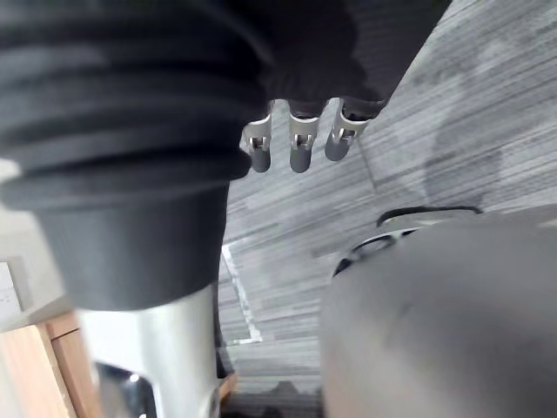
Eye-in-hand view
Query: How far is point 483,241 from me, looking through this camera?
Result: 13.9 centimetres
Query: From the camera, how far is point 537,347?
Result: 8.2 centimetres
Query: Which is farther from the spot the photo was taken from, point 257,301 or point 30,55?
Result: point 257,301
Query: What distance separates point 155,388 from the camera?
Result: 6.1 centimetres
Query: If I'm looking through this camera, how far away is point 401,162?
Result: 53.6 centimetres
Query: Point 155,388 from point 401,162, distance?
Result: 57.9 centimetres
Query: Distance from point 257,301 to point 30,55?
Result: 82.8 centimetres
